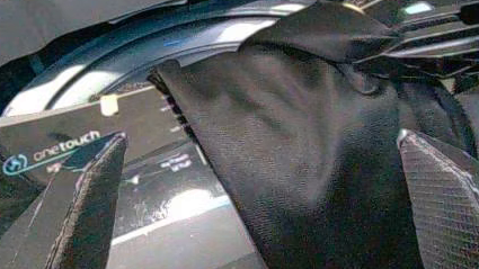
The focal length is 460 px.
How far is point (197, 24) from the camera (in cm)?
57.5
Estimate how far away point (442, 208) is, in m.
0.087
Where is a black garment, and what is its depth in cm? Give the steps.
Location: (295, 131)
Opposite edges: (256, 242), (465, 120)
Size in pixels = sqrt((465 - 256)^2 + (242 - 120)^2) = 242 px
Real size ≈ 11.2 cm
Distance from the camera = focal length * real size / size in pixels = 460 * 11.2 / 242 = 21.3 cm
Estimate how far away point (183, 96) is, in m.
0.226
